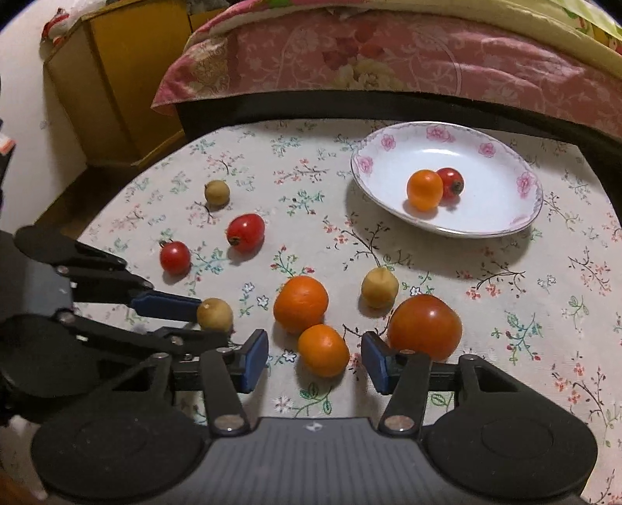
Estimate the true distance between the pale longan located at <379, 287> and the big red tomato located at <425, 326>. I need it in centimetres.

I'd say 4.6 centimetres.

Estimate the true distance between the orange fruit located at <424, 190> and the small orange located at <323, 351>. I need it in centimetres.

I'd say 15.4 centimetres.

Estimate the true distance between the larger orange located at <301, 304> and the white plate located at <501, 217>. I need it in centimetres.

I'd say 18.9 centimetres.

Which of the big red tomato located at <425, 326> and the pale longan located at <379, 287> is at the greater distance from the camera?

The pale longan.

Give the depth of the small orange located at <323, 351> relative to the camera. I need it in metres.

0.153 metres or so.

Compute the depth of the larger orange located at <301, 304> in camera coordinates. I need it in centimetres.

The camera is 17.0 centimetres from the larger orange located at <301, 304>.

